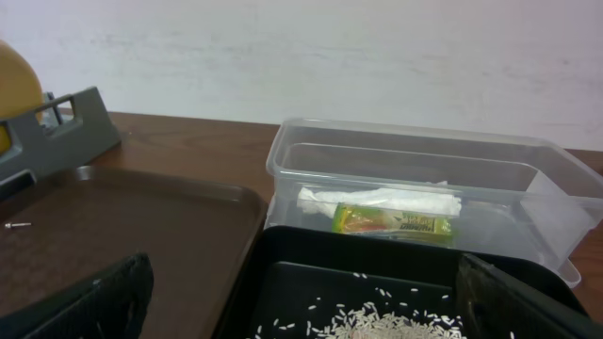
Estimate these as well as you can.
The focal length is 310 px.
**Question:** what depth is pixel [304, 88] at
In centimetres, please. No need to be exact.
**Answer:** about 59 centimetres

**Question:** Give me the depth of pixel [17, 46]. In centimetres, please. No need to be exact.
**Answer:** about 61 centimetres

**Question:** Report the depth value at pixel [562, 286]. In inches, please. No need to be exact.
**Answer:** about 10 inches

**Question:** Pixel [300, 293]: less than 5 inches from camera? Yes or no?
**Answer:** no

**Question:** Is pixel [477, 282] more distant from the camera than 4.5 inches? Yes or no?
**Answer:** no

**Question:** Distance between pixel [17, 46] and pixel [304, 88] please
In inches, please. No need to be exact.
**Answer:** about 23 inches

